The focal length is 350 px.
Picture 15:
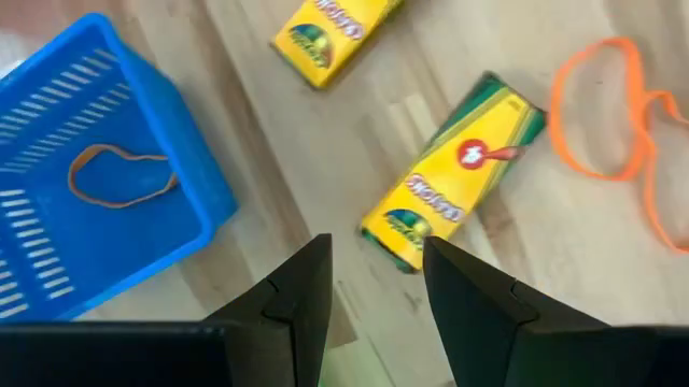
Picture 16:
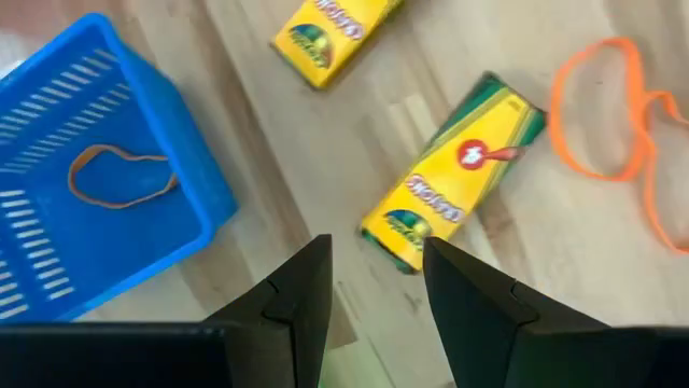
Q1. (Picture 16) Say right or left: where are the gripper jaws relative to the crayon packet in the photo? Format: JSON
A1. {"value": "left"}

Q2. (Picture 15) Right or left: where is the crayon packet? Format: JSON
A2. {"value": "right"}

